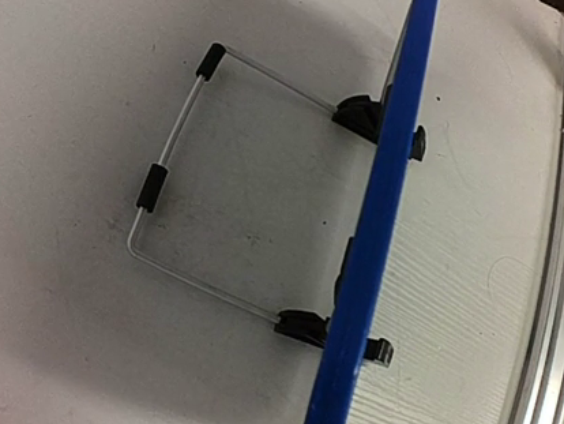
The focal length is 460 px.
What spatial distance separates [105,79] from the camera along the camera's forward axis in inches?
10.79

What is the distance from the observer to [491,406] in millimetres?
308

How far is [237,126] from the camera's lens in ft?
0.98

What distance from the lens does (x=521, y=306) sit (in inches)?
13.71

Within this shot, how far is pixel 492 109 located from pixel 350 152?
0.18 meters

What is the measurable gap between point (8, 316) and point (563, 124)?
21.67 inches

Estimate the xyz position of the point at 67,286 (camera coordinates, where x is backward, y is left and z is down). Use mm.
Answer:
(-232, 117, 40)

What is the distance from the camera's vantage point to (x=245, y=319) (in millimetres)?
263

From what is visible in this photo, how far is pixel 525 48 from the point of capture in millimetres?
476

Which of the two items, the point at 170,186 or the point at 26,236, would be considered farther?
the point at 170,186

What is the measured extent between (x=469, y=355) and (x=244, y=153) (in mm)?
218

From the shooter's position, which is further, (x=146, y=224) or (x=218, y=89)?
(x=218, y=89)

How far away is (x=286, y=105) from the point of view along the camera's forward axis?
31.9cm

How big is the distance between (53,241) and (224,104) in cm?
14.0

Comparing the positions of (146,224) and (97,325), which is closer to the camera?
(97,325)

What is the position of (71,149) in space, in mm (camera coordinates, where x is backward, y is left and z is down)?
(-254, 125, -37)

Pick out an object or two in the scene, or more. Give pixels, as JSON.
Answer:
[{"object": "wire stand", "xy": [175, 137]}]

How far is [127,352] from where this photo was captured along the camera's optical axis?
234 mm
